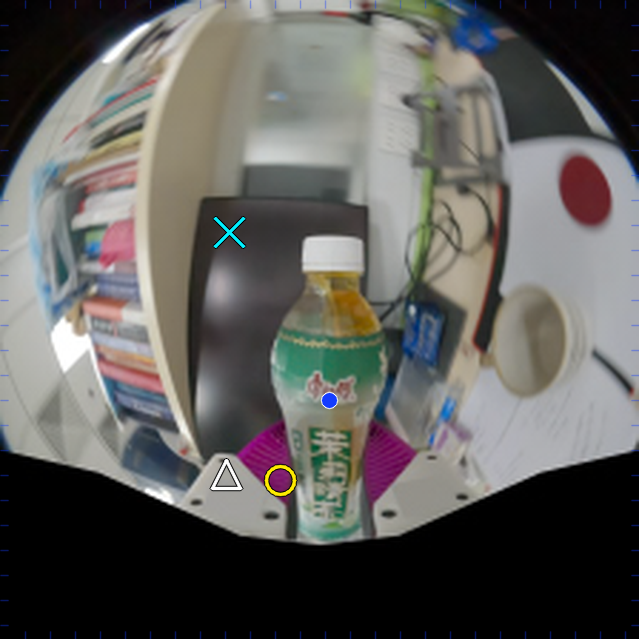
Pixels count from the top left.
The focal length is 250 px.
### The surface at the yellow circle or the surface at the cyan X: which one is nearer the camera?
The surface at the yellow circle.

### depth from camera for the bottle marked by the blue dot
0.097 meters.

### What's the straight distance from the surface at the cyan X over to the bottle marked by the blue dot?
0.396 meters.

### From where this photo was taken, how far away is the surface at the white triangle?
0.081 meters.

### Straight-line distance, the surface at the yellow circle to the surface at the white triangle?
0.023 meters.

